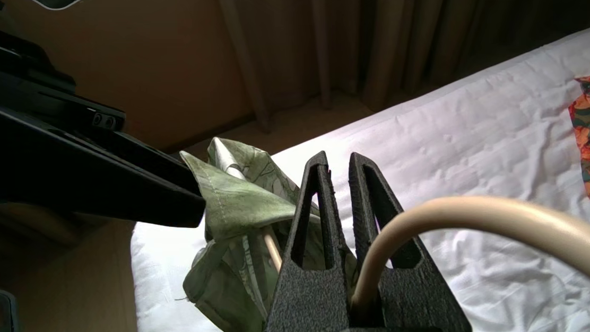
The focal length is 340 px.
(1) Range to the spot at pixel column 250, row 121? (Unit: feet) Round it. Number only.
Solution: 6
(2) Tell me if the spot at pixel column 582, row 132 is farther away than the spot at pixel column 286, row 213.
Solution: Yes
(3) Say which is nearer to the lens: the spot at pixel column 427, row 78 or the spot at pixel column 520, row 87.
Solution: spot at pixel column 520, row 87
